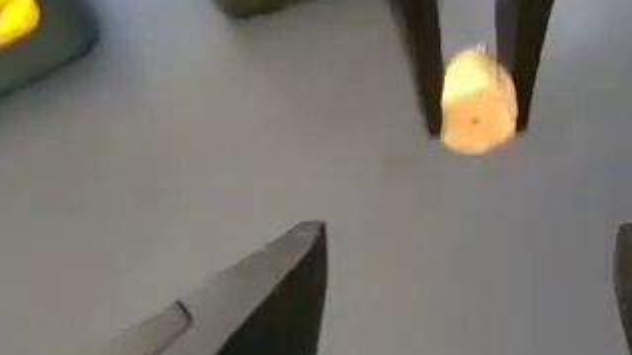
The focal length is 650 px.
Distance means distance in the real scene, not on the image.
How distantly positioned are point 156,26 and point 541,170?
0.34 m

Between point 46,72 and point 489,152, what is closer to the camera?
point 489,152

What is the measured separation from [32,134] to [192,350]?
0.50 meters

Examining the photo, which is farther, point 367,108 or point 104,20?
point 104,20

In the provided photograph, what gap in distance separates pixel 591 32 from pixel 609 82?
45 millimetres

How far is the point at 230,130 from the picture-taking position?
469mm

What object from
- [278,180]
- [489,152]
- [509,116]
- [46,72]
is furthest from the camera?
[46,72]

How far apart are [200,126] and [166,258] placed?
3.93 inches

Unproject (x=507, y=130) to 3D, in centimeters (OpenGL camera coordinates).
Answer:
(6.1, 1.5, -20.0)

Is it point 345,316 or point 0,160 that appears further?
point 0,160

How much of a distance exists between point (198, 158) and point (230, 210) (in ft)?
0.17

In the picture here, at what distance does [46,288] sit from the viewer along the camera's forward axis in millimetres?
448

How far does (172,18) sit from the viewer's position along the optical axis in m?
0.55

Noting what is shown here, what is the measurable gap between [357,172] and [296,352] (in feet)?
1.09

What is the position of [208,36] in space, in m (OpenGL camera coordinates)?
(-0.083, 0.111, -0.523)

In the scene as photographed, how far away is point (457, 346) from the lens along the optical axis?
34.5 centimetres

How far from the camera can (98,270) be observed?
1.451ft

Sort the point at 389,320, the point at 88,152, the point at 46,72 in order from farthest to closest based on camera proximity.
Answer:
the point at 46,72 > the point at 88,152 > the point at 389,320

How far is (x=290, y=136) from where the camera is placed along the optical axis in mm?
449

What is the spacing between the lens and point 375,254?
15.20 inches

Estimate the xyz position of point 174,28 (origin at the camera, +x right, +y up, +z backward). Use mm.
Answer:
(-112, 121, -540)

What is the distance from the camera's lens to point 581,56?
0.41m

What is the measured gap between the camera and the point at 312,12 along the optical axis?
1.649 ft
